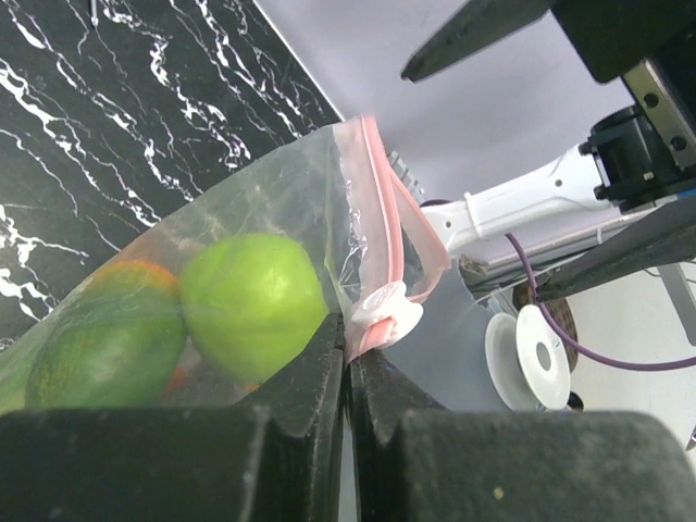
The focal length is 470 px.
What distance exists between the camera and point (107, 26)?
0.50 meters

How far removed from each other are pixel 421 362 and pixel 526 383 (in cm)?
22.7

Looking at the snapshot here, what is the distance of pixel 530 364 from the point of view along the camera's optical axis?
834mm

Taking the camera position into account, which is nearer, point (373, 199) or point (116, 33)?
point (373, 199)

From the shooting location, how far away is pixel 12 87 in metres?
0.41

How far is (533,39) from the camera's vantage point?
633 millimetres

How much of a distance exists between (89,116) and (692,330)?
2.999 feet

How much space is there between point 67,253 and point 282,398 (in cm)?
39.6

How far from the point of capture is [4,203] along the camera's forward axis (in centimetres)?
37.9

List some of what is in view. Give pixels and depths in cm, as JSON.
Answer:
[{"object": "zipper", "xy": [392, 223], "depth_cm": 12.9}]

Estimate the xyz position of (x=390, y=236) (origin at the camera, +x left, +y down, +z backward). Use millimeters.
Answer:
(-12, -7, -128)

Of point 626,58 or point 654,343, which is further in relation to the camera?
point 654,343

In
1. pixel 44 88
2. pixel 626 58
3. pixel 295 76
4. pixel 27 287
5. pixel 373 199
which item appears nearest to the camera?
pixel 373 199

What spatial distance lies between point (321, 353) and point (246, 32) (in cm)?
66.8

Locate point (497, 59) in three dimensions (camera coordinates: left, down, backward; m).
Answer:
(-0.214, -0.288, -0.668)

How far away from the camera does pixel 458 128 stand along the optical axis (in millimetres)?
763

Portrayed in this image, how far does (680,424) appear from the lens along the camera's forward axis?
7.418 feet

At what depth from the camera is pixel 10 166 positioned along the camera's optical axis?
15.36 inches
